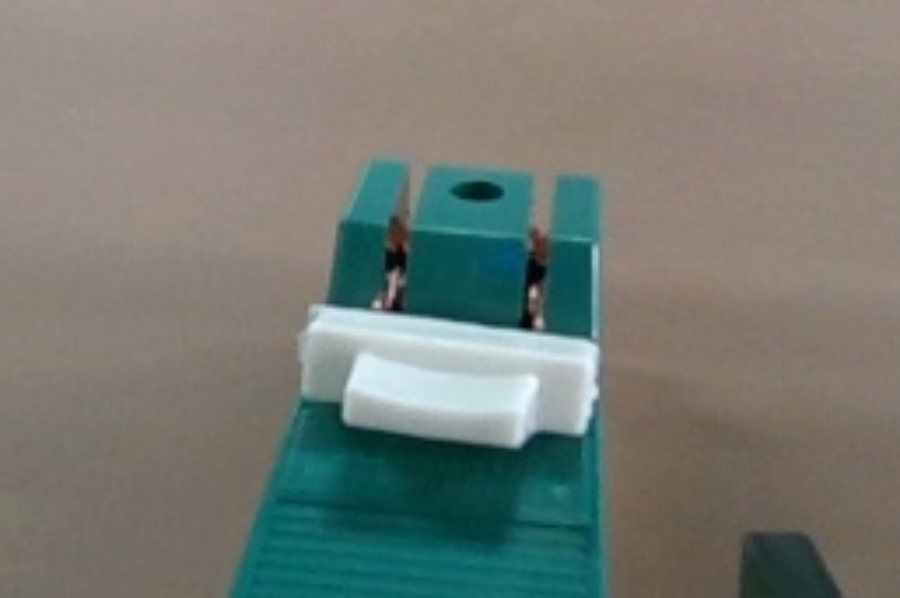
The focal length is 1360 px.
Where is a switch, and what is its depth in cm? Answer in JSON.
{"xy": [418, 575], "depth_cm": 15.7}
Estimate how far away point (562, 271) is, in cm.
20.7
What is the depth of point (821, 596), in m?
0.133
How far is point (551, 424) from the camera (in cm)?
17.4
